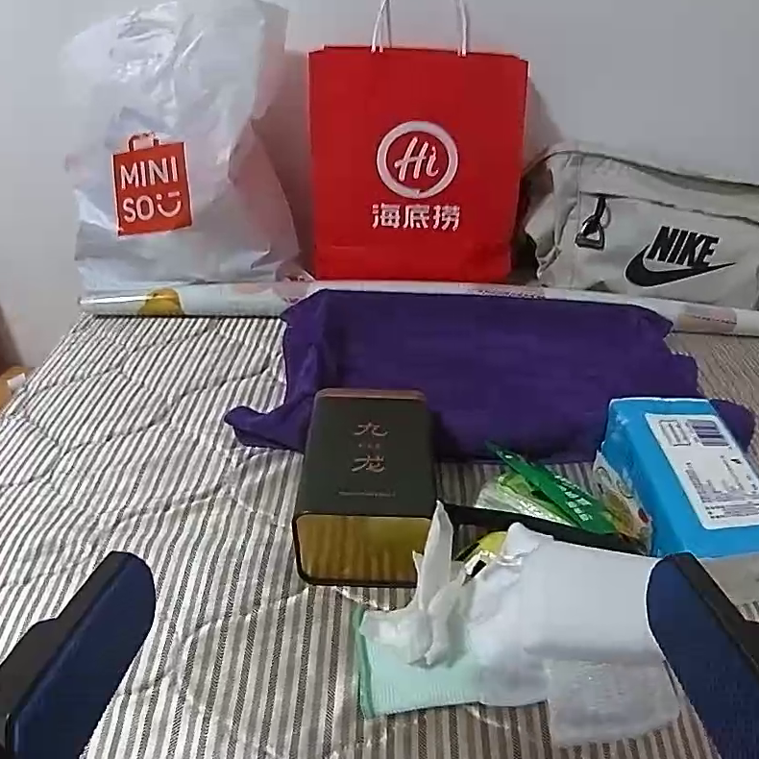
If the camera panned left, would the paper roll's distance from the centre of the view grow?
no
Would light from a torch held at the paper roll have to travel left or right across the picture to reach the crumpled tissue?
right
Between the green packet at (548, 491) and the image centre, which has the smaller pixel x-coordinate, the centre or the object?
the centre
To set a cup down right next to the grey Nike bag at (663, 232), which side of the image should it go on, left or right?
right
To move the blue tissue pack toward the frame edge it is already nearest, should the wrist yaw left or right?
left
